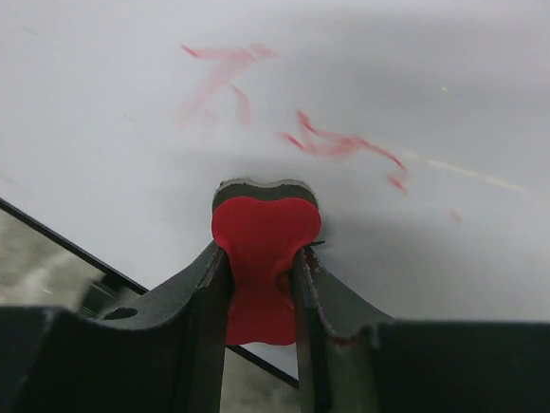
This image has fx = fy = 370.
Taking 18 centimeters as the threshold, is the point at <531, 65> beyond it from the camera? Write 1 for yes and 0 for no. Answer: 0
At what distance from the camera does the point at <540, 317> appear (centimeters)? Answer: 14.2 centimeters
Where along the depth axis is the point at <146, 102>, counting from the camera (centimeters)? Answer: 15.5 centimeters
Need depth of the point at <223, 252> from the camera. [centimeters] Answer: 12.5 centimeters
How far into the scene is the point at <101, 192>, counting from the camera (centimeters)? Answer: 17.8 centimeters
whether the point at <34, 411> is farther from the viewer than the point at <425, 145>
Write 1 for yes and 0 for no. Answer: 0
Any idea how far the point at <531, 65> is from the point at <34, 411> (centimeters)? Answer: 14.2 centimeters
